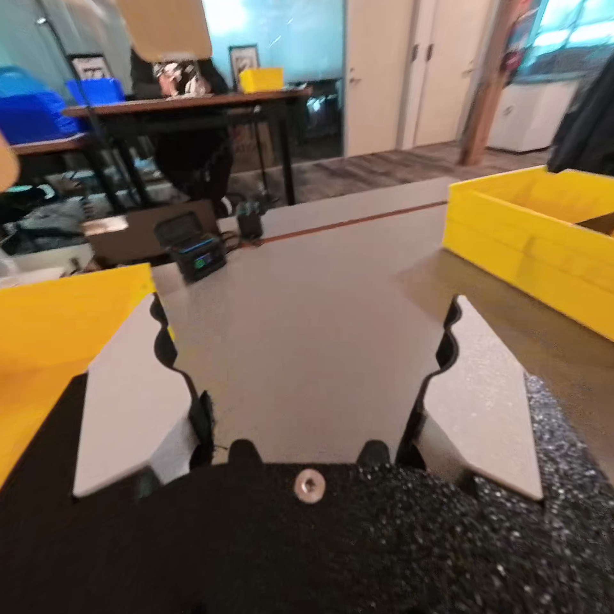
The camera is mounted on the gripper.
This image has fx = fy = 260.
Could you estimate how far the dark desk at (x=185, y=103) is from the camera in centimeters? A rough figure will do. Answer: 126
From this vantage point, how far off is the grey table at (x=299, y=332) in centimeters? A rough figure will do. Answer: 33
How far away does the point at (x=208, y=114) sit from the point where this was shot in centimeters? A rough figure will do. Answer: 138
